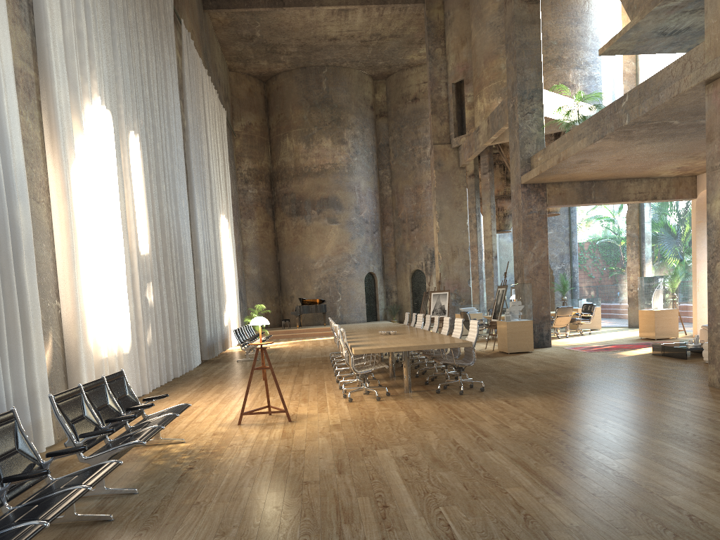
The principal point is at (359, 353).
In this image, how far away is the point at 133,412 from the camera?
633 centimetres

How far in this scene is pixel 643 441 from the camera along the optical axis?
556 centimetres

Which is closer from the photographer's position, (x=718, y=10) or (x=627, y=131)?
(x=718, y=10)

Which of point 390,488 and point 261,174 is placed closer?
point 390,488

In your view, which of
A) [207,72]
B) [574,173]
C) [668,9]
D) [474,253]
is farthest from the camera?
[474,253]

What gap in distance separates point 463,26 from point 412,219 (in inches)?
372

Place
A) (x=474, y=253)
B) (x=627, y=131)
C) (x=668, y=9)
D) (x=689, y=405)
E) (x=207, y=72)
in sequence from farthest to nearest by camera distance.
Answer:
(x=474, y=253), (x=207, y=72), (x=668, y=9), (x=627, y=131), (x=689, y=405)

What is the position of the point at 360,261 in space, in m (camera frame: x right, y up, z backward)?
(0.02, 4.14, -27.91)

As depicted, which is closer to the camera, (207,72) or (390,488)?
(390,488)

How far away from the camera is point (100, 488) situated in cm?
486

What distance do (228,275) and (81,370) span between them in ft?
44.4

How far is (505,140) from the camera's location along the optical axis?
1778cm

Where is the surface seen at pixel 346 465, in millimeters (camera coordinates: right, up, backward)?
(-118, -970, -5337)

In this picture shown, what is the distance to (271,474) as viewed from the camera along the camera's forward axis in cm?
519

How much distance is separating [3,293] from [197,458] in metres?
2.36

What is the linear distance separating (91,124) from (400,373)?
6449mm

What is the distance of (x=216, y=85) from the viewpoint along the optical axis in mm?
22476

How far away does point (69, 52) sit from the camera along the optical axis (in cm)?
776

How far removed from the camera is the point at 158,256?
37.6ft

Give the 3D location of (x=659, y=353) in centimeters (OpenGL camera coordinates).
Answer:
(571, 0, -1176)

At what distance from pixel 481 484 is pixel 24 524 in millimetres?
2991

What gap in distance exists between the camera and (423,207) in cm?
2796

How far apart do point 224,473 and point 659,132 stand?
29.7ft
